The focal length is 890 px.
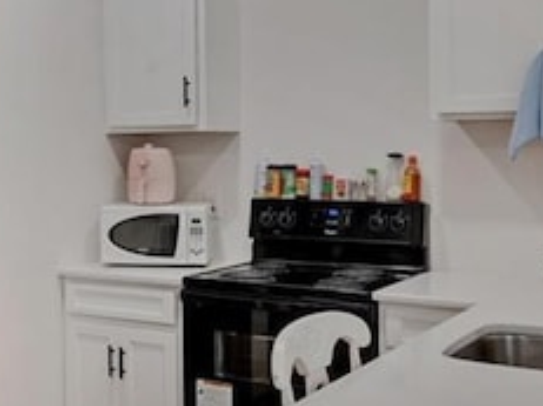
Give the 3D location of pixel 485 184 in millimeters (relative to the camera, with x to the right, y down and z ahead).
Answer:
(758, -76, 3413)

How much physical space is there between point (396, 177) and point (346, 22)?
2.13 ft

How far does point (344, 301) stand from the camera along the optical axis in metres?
2.95

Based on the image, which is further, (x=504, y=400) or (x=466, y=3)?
(x=466, y=3)

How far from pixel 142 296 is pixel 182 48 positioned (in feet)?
3.32

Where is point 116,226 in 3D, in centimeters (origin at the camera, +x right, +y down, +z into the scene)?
(-63, 10, 356)

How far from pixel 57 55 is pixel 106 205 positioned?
67cm

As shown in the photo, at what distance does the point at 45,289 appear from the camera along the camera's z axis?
347 centimetres

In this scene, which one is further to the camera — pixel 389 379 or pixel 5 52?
pixel 5 52

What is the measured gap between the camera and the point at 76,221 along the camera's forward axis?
11.9 ft

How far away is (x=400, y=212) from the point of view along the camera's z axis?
3.45 meters

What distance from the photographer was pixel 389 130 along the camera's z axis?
3.57m

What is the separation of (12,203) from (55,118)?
1.35ft

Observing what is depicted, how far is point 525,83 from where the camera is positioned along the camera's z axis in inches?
118

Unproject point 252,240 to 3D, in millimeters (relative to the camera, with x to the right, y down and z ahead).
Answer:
(-88, 152, 3740)

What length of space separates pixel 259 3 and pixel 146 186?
0.92 m

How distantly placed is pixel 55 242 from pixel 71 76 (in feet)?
2.26

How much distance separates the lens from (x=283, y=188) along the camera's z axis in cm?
369

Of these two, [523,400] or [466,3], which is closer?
[523,400]

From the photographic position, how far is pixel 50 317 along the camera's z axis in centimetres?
349

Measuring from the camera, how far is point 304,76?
371 cm
